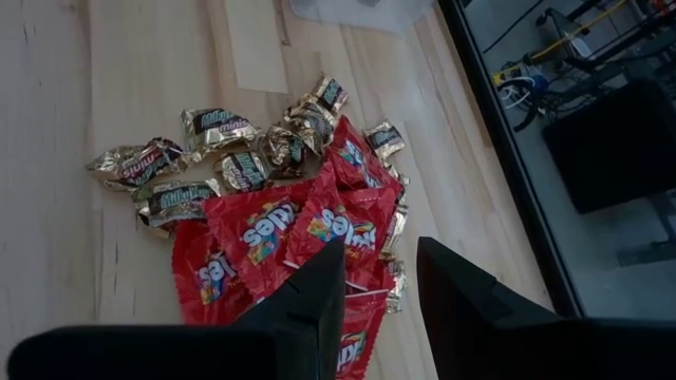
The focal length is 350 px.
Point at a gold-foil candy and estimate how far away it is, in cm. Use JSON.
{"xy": [217, 130], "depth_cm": 22.5}
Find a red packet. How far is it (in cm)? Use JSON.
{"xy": [214, 297], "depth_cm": 18.8}
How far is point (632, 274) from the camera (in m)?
2.186
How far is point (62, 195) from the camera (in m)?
0.185
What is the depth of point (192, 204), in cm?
20.1
